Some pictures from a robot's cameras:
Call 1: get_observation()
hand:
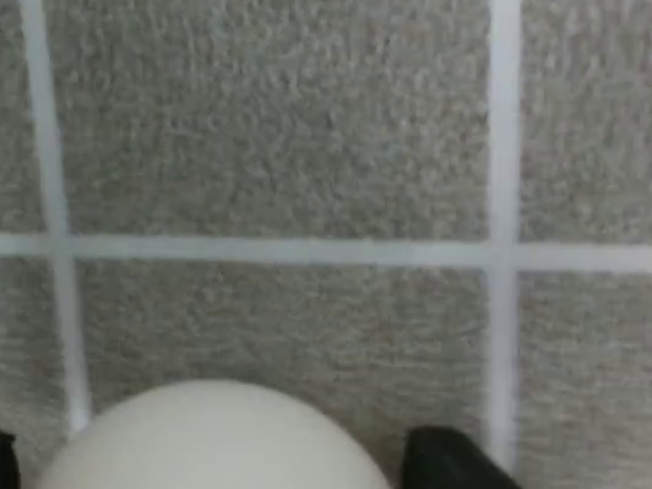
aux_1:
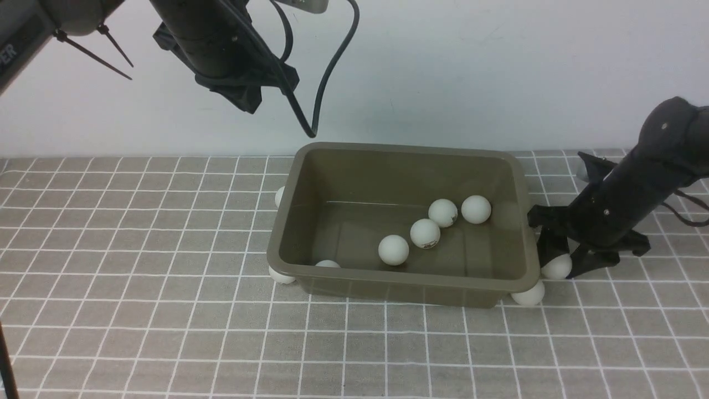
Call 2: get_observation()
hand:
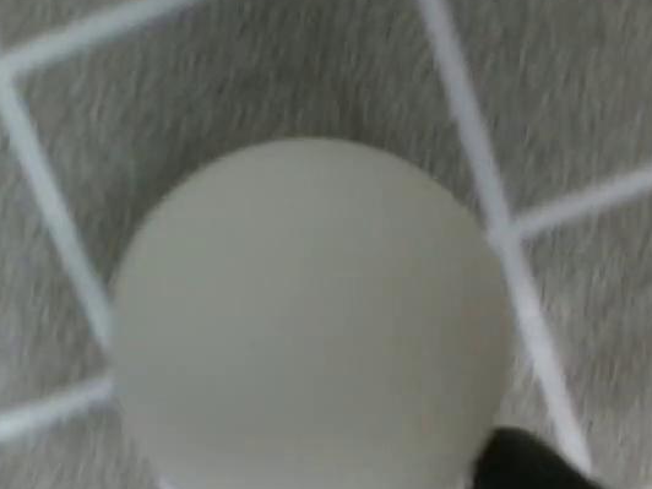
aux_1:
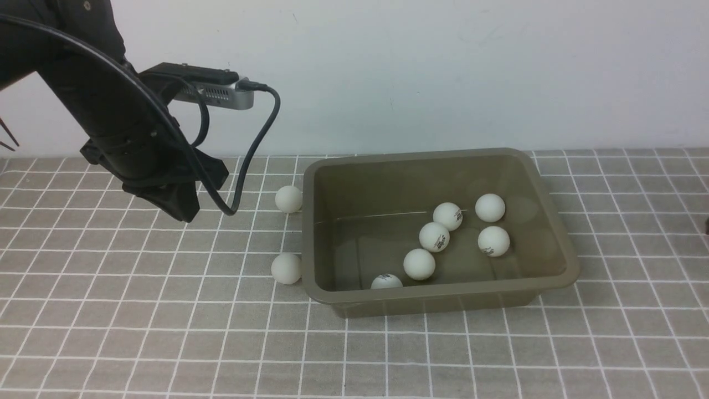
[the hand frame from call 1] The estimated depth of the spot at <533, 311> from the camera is 4.5 in.
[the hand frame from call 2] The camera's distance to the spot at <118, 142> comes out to 4.9 in.
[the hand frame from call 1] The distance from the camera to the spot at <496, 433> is 4.7 in.
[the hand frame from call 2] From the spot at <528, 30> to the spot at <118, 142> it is 1.9 in.
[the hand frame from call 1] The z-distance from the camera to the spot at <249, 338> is 4.8 in.
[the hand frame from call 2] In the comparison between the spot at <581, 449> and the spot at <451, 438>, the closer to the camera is the spot at <451, 438>.
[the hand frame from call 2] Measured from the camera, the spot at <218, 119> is 5.0 in away.
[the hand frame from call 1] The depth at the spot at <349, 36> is 4.3 in.
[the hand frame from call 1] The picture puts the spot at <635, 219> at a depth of 4.4 in.
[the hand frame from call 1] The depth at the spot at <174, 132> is 4.6 in.
